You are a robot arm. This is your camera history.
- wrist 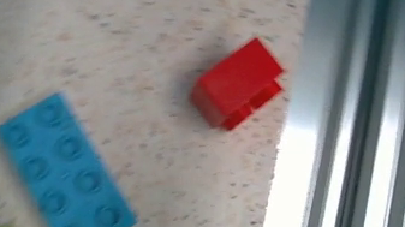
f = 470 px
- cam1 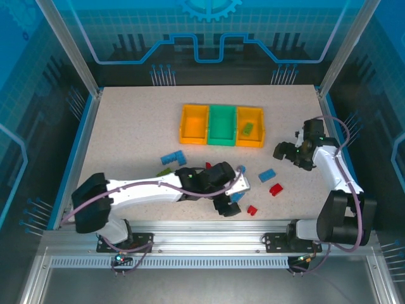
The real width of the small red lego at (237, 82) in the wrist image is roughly 1.6 inches.
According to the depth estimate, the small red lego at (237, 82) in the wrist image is 7.4 inches from the camera.
